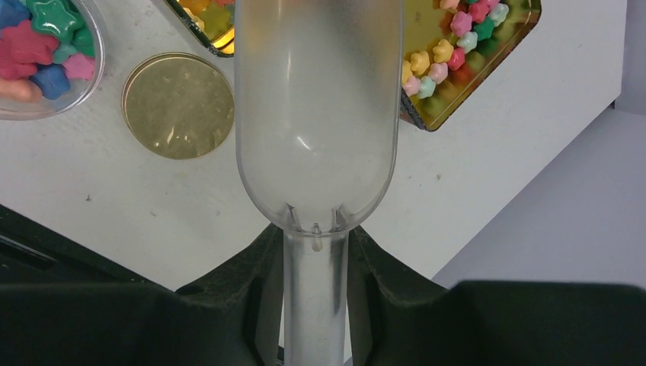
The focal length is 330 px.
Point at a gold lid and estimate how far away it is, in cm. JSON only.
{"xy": [178, 95], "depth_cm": 25.1}
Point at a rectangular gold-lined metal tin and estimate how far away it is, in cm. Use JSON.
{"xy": [465, 76], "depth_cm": 36.0}
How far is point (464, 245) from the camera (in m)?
0.55
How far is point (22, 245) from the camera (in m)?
0.26
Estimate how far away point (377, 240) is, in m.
0.45
